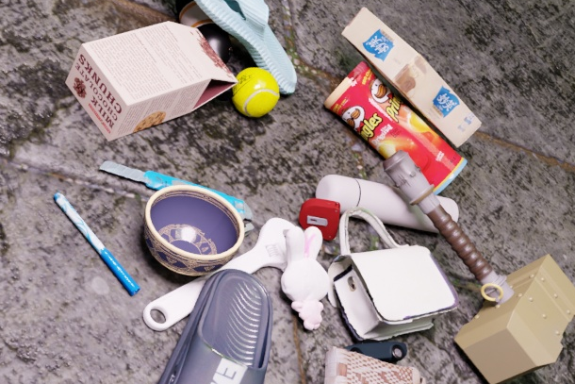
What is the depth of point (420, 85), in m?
1.273
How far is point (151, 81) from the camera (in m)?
1.050
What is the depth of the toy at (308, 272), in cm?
104.5
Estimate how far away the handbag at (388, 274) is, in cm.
110.4
